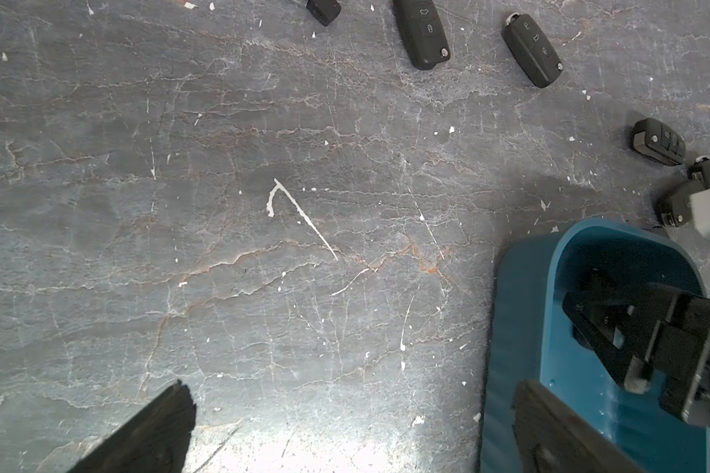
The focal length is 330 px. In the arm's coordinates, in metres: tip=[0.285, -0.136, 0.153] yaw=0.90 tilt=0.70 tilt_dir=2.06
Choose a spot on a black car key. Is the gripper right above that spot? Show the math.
Black car key: at (418, 18)
Where the gripper would land: (286, 331)
Offset right in the image ≈ 0.093 m
Offset up in the image ≈ 0.225 m
Image right, in the arm's axes = (cos(yaw), sin(yaw)) = (cos(0.90), sin(0.90)) = (0.622, 0.783)
Image up, in the arm's axes = (-sin(yaw), cos(yaw)) = (-0.783, 0.622)
Move = offset right × image right + offset up × image up = 0.093 × (0.622, 0.783) + 0.225 × (-0.783, 0.622) = (-0.118, 0.213) m
New position = tip + move = (0.285, -0.136) + (-0.118, 0.213) = (0.167, 0.077) m
Distance to move = √((-0.118)² + 0.213²) = 0.244 m
Lined up (within 0.02 m)? 0.244 ≥ 0.02, so no
